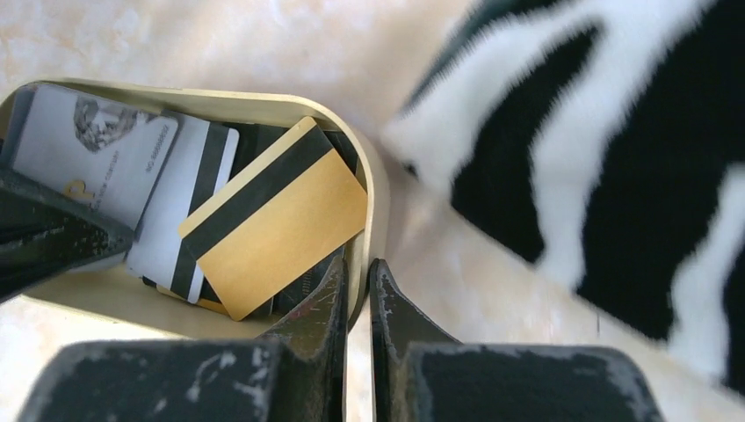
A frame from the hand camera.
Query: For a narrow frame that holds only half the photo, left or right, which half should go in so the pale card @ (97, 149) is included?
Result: left
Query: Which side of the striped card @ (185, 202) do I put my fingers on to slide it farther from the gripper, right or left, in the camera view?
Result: right
